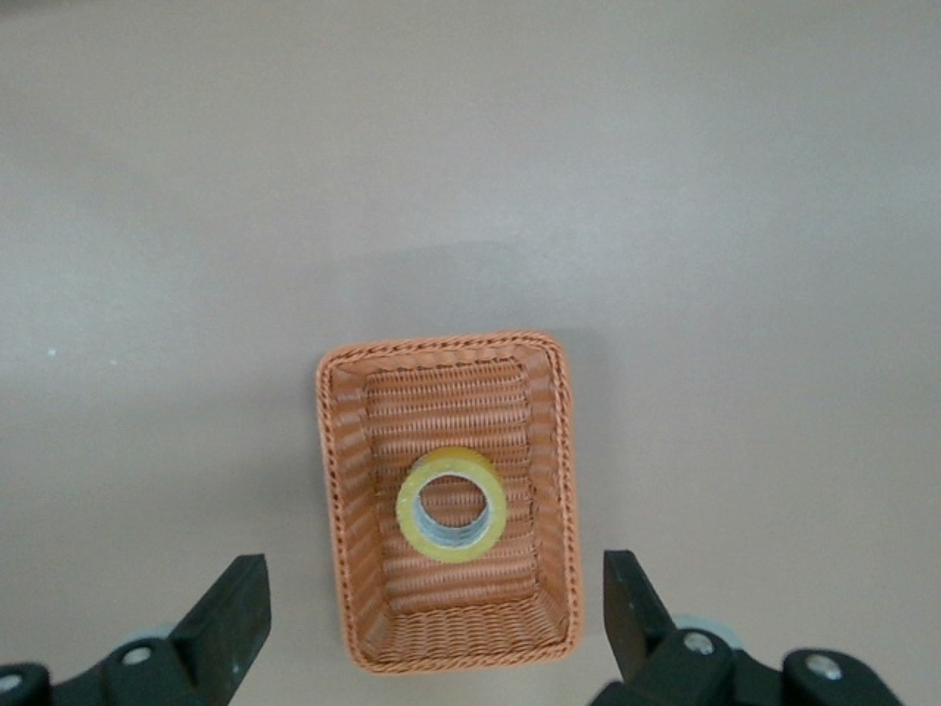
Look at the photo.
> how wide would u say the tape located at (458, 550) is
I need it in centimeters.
My estimate is 11.0 centimeters.
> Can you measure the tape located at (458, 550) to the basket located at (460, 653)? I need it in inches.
The distance is about 4.3 inches.
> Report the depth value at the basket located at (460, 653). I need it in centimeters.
58.1 centimeters, roughly.
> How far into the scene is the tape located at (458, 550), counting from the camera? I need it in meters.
It's 0.575 meters away.
